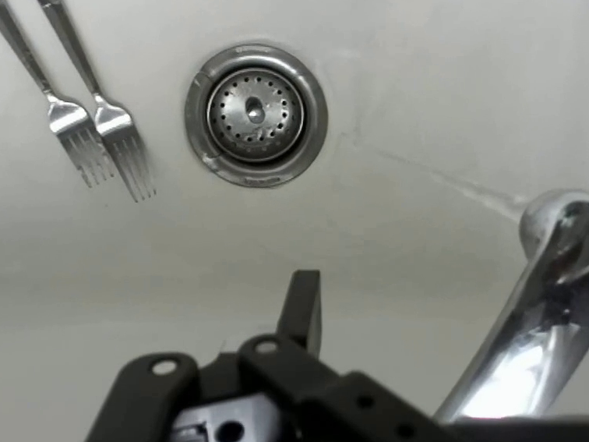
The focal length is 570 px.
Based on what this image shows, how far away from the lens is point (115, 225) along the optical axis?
47.9cm

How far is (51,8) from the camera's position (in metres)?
0.442

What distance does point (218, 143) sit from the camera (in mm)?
479

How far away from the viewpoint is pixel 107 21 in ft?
1.471

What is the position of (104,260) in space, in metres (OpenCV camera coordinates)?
(-0.150, 0.032, 0.482)

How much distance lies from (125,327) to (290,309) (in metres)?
0.387

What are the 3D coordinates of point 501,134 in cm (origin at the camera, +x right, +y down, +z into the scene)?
(18.2, -7.6, 48.5)

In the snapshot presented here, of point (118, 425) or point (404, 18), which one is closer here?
point (118, 425)

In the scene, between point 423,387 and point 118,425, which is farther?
point 423,387

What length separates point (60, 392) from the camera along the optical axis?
487 mm

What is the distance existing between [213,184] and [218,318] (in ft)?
0.376

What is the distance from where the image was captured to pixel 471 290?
51.4 cm

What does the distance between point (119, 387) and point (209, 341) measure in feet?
1.318

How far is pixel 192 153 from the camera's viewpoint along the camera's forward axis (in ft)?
1.567

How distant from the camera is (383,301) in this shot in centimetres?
51.1

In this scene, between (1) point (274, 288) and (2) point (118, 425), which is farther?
(1) point (274, 288)

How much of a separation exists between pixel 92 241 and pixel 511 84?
37.1 cm

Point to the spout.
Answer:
(550, 307)
